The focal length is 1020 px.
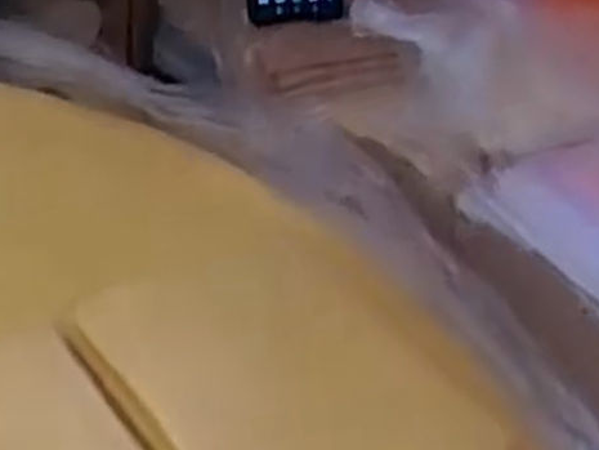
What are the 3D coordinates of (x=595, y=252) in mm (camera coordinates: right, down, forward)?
(164, 15, 587)

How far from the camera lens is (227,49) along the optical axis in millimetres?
779

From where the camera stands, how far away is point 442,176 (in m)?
0.690

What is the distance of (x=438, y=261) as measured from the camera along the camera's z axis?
668 mm

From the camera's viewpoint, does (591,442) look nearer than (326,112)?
Yes

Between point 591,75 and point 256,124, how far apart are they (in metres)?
0.232

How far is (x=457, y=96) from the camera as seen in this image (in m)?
0.723

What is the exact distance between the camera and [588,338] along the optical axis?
556 mm

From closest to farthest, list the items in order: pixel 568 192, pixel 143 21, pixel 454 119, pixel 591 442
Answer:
pixel 591 442, pixel 568 192, pixel 454 119, pixel 143 21

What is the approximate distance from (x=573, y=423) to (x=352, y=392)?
0.122 meters

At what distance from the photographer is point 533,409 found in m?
0.603

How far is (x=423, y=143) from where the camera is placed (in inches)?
27.83

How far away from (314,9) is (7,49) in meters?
0.243

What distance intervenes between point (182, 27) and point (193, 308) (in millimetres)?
291

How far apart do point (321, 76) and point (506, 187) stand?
7.21 inches

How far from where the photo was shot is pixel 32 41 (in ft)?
2.464

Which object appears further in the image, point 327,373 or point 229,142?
point 229,142

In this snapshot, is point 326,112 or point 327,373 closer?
point 327,373

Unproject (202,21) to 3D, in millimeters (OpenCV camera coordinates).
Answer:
(-77, -164, 814)

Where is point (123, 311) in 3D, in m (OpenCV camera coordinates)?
(-0.109, 0.053, 0.629)

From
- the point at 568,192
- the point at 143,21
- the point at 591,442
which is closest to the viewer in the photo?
the point at 591,442

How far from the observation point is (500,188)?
25.16 inches

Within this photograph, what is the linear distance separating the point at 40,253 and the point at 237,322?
5.54 inches
